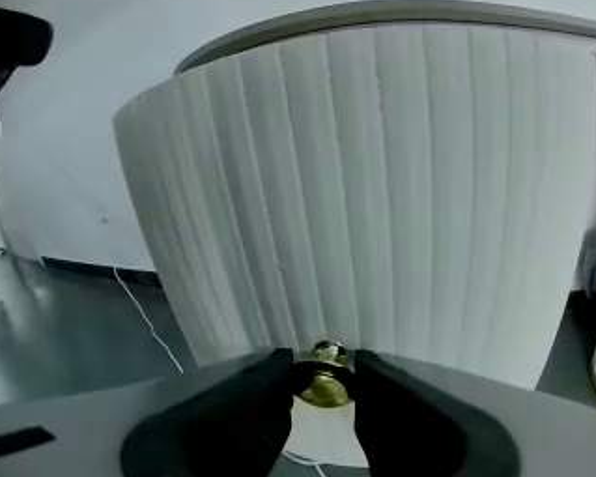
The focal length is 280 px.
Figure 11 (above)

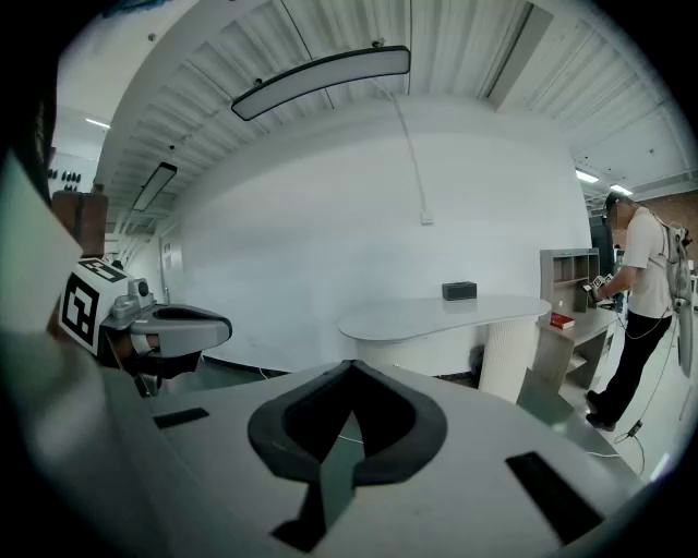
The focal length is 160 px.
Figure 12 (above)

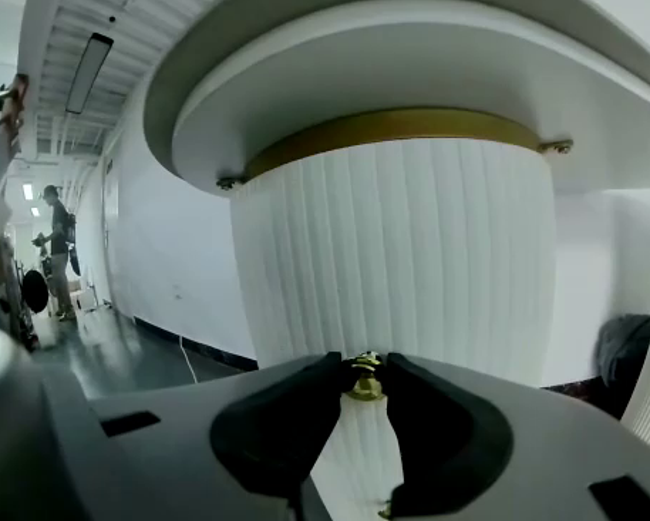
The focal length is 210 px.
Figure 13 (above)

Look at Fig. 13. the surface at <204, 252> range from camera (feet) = 4.5
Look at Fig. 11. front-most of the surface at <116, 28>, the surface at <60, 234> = surface at <116, 28>
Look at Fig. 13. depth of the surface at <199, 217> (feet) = 4.4
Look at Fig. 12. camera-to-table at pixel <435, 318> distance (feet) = 2.8
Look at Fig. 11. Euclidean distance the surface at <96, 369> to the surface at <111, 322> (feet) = 1.1
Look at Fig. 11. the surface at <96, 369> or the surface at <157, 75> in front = surface at <157, 75>
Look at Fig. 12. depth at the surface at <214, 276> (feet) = 6.7
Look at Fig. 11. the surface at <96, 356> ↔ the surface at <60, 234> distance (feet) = 4.6
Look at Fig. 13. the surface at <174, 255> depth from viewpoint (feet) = 5.2
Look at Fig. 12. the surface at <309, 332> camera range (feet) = 5.5
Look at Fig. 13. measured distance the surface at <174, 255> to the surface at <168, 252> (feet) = 0.4
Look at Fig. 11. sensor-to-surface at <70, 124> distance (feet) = 4.9
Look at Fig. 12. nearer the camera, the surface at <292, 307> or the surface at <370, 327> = surface at <370, 327>
